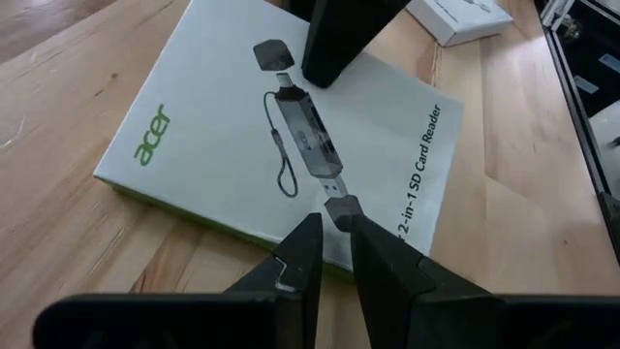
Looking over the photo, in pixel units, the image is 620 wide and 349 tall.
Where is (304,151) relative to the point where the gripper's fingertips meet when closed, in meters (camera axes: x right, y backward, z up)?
(-0.013, -0.008, 0.029)

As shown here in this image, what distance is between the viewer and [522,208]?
146mm

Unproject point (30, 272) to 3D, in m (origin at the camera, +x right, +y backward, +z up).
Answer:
(-0.072, -0.079, -0.024)

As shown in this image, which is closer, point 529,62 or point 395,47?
point 395,47

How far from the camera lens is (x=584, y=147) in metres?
0.198

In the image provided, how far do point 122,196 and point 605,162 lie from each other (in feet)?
0.868

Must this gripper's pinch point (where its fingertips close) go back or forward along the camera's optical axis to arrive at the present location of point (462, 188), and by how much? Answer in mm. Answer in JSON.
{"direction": "forward", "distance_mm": 31}

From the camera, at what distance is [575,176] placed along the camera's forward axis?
17.8cm

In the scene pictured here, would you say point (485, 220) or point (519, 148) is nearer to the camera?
point (485, 220)

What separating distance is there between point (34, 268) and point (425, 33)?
227mm

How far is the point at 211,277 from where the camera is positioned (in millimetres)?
90

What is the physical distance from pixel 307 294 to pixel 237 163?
0.061 meters

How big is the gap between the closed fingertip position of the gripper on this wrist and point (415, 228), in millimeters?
27

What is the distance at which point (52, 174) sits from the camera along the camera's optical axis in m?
0.092

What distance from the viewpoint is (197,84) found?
4.55 inches

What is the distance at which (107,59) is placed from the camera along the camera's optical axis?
118mm

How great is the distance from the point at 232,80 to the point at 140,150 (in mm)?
43

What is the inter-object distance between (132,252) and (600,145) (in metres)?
0.271

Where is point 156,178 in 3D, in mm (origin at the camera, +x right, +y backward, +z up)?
(-46, -93, 0)

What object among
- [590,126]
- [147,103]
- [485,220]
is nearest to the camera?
[147,103]

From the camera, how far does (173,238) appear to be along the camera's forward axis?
0.304 ft

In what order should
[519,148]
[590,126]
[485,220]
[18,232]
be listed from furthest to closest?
[590,126] > [519,148] > [485,220] > [18,232]

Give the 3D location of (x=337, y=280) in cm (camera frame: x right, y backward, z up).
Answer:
(0.8, -10.5, -3.5)

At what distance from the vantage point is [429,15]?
205mm

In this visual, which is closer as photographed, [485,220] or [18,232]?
[18,232]

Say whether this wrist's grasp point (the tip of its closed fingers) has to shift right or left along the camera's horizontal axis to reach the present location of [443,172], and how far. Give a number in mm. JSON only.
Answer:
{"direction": "right", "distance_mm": 44}
